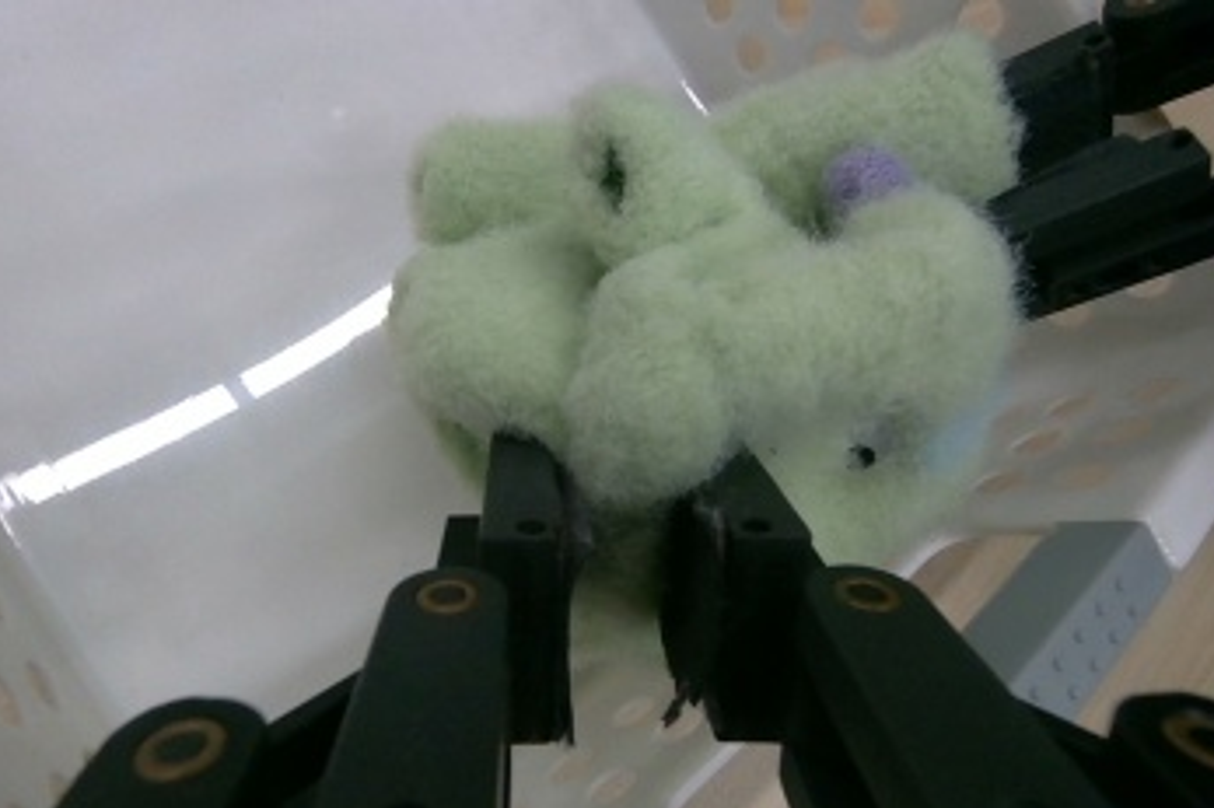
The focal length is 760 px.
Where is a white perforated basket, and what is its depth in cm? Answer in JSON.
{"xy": [134, 484], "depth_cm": 14.2}
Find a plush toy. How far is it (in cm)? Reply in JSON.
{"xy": [694, 288], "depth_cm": 8.7}
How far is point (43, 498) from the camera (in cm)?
13.7
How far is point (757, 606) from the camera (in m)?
0.074
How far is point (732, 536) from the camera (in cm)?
7.4
